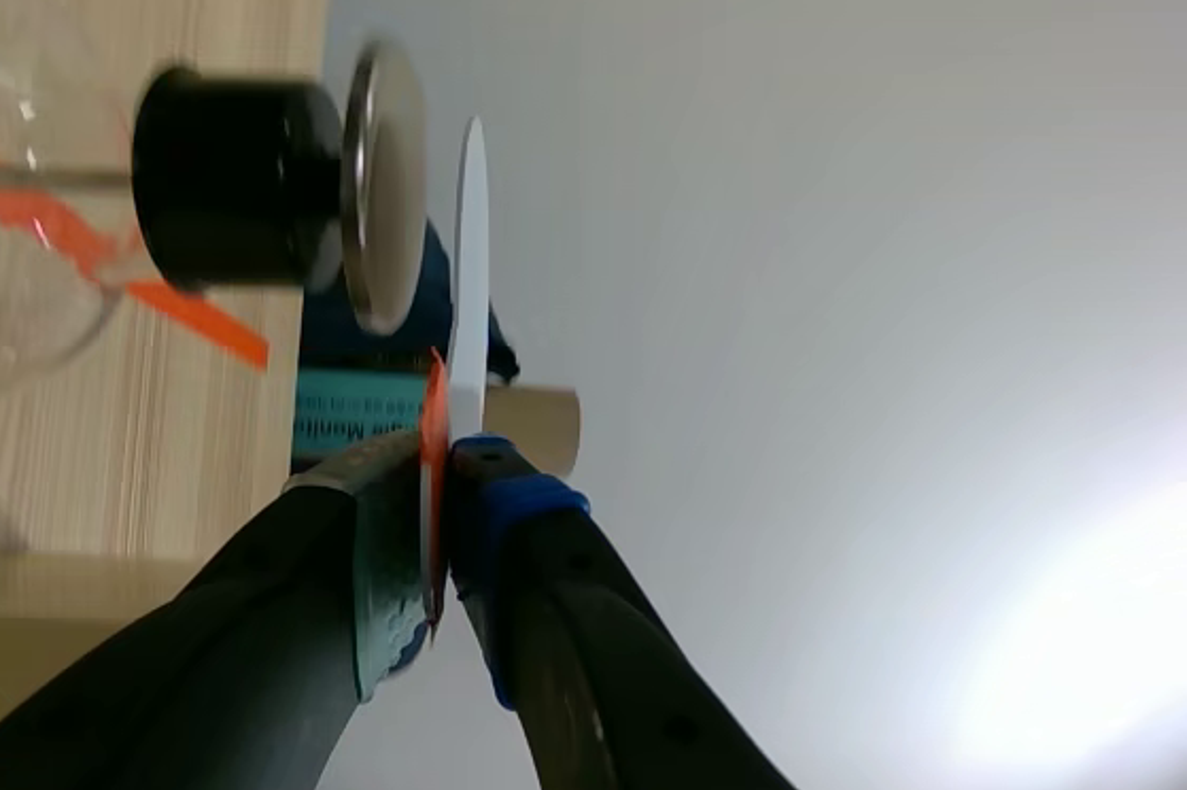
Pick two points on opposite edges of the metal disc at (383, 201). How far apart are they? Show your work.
Actual size ≈ 4.9 cm
Edges: (383, 41), (383, 334)
Size in the image = 334 − 41 = 293 px
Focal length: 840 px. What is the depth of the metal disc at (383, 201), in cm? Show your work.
Distance from the camera = focal length × actual size / size in the image = 840 × 4.9 / 293 = 14.0 cm
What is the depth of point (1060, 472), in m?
1.22
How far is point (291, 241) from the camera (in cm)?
13.5
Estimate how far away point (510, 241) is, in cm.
108.8
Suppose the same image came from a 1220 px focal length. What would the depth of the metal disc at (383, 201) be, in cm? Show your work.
Distance from the camera = focal length × actual size / size in the image = 1220 × 4.9 / 293 = 20.4 cm
